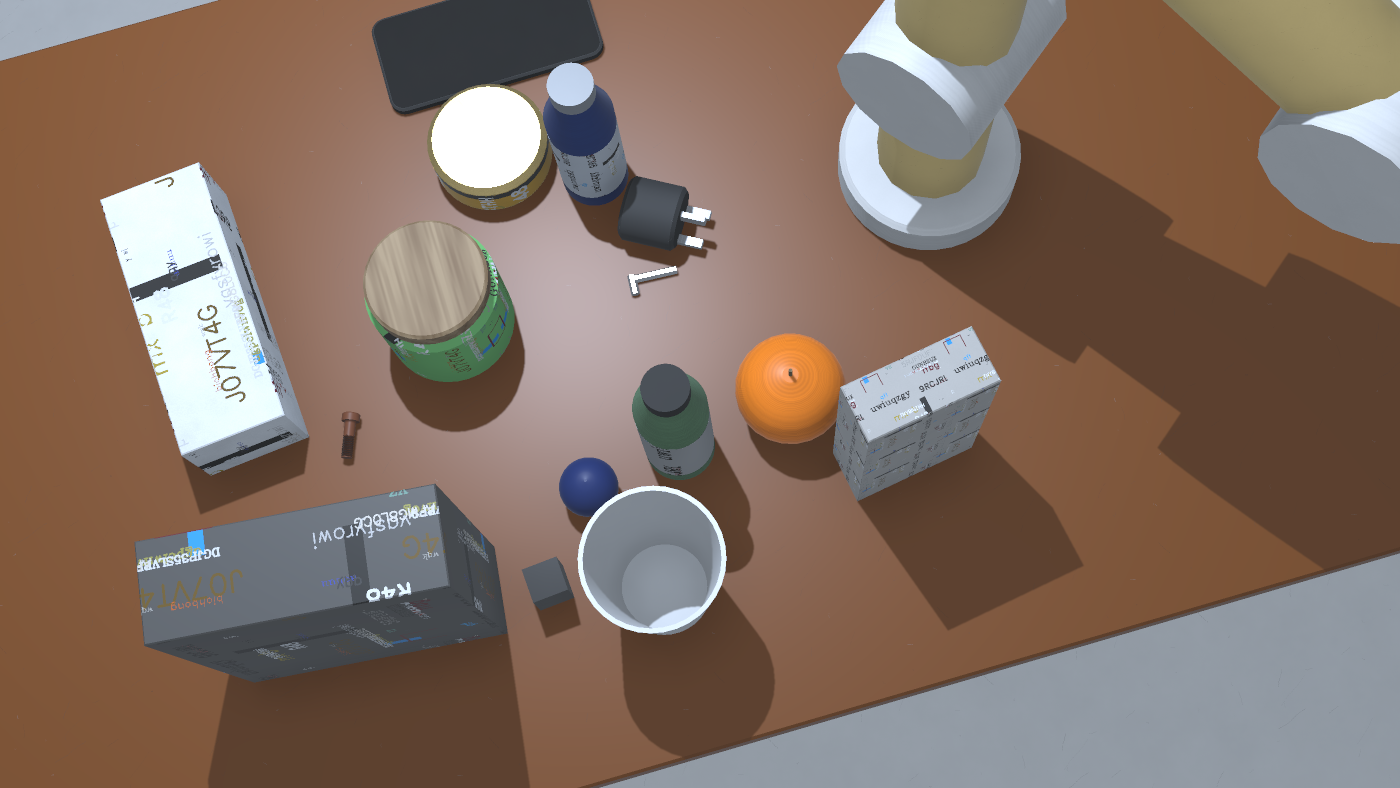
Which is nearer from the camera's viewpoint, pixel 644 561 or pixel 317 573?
pixel 317 573

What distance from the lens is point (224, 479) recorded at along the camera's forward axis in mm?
1158

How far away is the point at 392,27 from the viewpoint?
123.5cm

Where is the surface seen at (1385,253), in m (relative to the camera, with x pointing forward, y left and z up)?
(1.160, -0.472, 0.097)

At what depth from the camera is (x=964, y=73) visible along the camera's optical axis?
3.147 feet

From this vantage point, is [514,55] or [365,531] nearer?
[365,531]

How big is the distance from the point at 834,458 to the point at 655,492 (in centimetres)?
16.3

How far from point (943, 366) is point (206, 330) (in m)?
0.493

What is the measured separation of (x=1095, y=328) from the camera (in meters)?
1.156

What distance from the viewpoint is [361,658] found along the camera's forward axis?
1.106 meters

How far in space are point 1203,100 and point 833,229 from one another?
0.919 feet

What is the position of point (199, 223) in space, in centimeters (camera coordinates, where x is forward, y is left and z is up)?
(114.4, 34.0, 11.6)

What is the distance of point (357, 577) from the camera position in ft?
3.055

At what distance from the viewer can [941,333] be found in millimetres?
1161

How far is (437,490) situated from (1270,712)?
1.333 meters

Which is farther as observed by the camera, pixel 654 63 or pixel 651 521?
pixel 654 63

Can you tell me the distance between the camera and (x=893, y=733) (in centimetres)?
197.2

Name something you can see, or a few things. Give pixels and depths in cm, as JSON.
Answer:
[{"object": "block", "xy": [547, 583], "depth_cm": 109.3}, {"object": "jar", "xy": [438, 301], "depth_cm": 108.4}]
